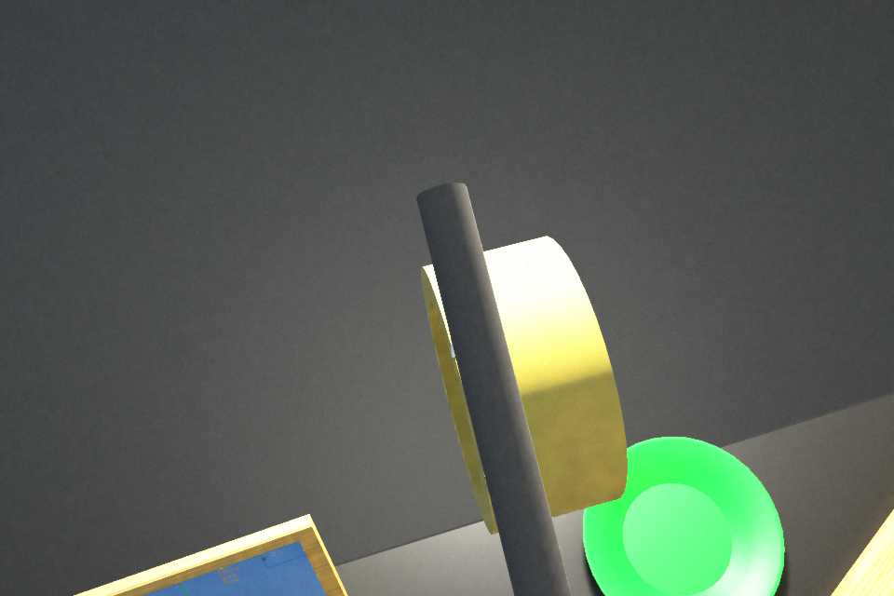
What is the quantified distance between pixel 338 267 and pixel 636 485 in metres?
0.847

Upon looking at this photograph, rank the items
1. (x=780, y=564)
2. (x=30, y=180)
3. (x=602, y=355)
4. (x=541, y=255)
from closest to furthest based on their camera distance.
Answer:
(x=602, y=355) < (x=541, y=255) < (x=780, y=564) < (x=30, y=180)

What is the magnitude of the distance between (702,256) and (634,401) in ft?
0.934

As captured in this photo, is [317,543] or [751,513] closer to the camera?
[317,543]

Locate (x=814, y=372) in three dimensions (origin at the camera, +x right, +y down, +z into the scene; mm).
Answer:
(577, 118, 1291)

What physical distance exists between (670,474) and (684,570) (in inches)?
2.72

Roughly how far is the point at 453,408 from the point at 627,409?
973 millimetres

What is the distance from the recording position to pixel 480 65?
154.1cm

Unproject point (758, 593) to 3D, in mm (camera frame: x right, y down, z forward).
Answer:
(219, 208, 580)

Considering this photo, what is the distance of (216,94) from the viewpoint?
1525mm

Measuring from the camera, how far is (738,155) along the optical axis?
1452 mm

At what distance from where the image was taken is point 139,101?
1522 mm

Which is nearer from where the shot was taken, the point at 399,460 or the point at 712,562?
the point at 712,562

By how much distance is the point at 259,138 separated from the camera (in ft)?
4.871

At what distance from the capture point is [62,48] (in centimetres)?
157.4

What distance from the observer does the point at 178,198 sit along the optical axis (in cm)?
143.7

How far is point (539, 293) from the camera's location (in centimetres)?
27.4
